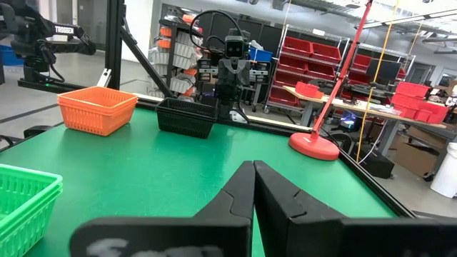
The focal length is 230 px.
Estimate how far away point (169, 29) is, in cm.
239.0
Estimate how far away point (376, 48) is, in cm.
385.6
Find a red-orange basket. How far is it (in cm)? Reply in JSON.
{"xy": [97, 107], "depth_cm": 45.0}
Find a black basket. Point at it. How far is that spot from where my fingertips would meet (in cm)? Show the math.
Where the fingertips would meet: pixel (251, 170), depth: about 10.9 cm
Black basket: pixel (186, 118), depth: about 56.2 cm
Ahead = object depth - fingertip depth = 56.2 - 10.9 = 45.3 cm
Right of the fingertips: about -11.3 cm
Down from the fingertips: about -4.9 cm
Total distance = sqrt(ahead^2 + right^2 + down^2) = sqrt(45.3^2 + (-11.3)^2 + (-4.9)^2) = 46.9 cm
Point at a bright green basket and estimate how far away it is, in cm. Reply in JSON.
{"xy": [31, 188], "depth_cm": 22.7}
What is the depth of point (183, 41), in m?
2.401
